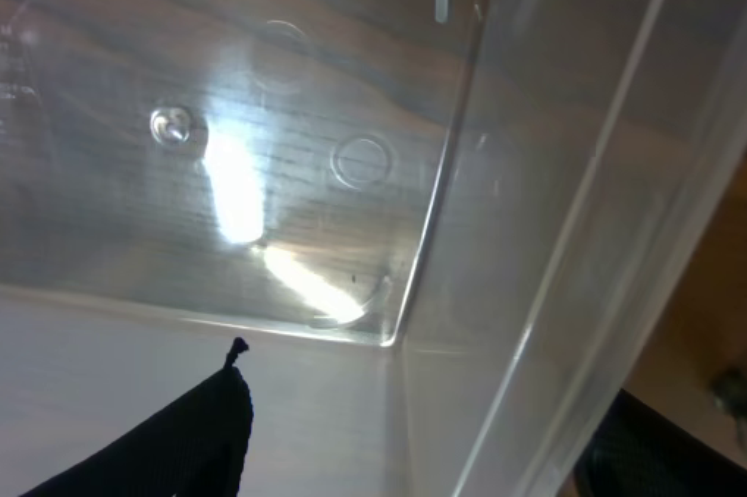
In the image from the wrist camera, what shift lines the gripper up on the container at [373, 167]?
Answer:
left by 10mm; up by 25mm
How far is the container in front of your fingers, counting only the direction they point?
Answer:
79mm
